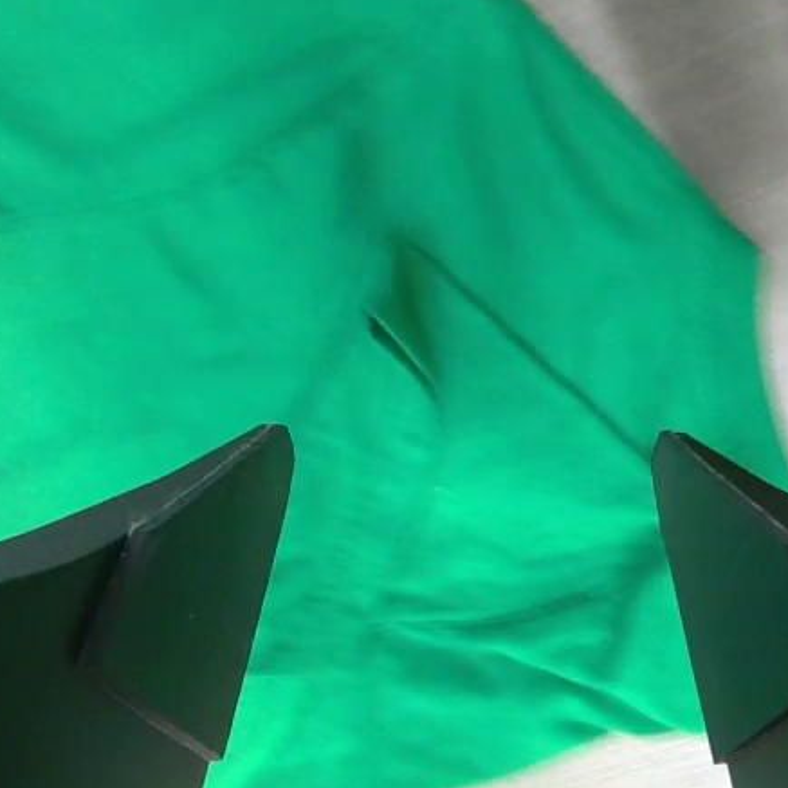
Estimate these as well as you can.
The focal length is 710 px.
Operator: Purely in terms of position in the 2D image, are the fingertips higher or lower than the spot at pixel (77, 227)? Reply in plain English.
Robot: The fingertips are lower in the 2D image.
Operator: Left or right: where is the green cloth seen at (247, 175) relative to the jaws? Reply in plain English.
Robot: To line up with the green cloth seen at (247, 175), the gripper must shift left.
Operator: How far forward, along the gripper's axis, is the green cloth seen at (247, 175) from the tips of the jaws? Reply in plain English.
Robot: The remaining forward travel before the fingers are even with the green cloth seen at (247, 175) is 11.2 centimetres.
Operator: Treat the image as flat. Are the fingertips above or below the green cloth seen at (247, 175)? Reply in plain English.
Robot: In the image, the fingertips are below the green cloth seen at (247, 175).
